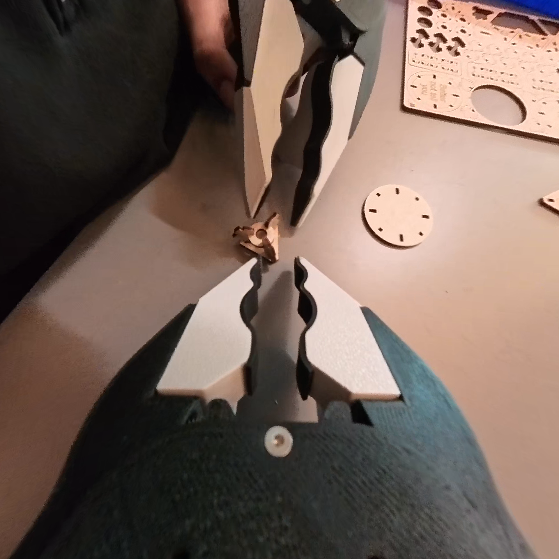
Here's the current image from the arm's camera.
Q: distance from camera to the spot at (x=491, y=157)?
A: 20.5 centimeters
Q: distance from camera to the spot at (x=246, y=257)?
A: 16.2 centimeters
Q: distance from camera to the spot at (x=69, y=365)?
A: 13.4 centimeters
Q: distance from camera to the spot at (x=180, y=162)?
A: 18.1 centimeters
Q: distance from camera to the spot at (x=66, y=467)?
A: 4.9 centimeters
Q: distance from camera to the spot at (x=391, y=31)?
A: 24.8 centimeters
